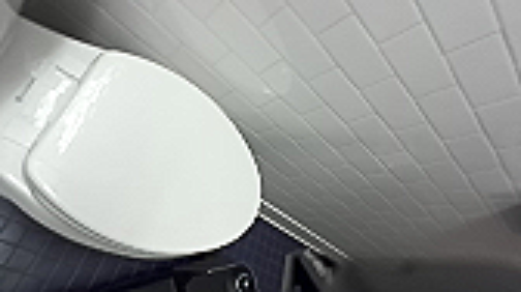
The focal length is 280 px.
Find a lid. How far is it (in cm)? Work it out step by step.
Location: (159, 125)
Opposite edges: (70, 107), (240, 232)
Apparent size = √((240 − 70)² + (232 − 107)²) = 211 px
Physical size ≈ 39.9 cm
Depth = focal length × physical size / apparent size = 280 × 39.9 / 211 = 52.9 cm
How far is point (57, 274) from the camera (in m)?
0.77
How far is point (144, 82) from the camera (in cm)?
56.2
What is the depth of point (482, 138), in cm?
57.8
